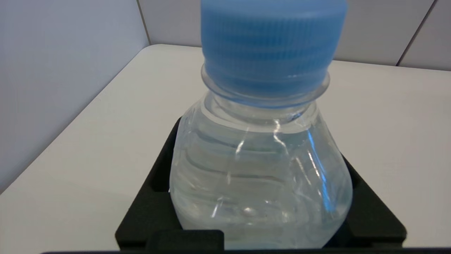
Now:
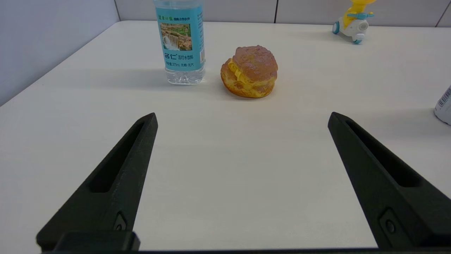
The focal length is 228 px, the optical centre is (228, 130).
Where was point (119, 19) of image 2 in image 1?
[148, 41]
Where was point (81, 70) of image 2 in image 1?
[58, 188]
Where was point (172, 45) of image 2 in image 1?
out of view
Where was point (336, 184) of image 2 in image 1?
out of view
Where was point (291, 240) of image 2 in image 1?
out of view
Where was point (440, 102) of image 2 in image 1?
out of view
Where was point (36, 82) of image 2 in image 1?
out of view
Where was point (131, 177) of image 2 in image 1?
on the gripper
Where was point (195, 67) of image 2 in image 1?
out of view
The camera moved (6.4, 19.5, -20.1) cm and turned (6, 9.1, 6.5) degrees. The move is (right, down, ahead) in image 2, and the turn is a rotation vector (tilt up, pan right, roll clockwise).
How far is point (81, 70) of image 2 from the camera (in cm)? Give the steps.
Match in image 1: (58, 188)
Lens distortion: small
With the camera's turn undone = (58, 188) rotated by (-6, -9.1, -6.5) degrees = (-4, 251)
Disparity in y = 251 - 70 = 181 px
Pixels from centre = 251 - 130 = 121 px
Depth = (focal length × move down - pixels from centre × move ahead) / disparity = (228 × 19.5 - 121 × (-20.1)) / 181 = (4446 - (-2432.1)) / 181 = 6878.1 / 181 = 38.0 cm
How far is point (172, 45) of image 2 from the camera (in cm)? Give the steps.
Match in image 1: out of view, so can't triangulate
Depth by eye ≈ 30.4 cm
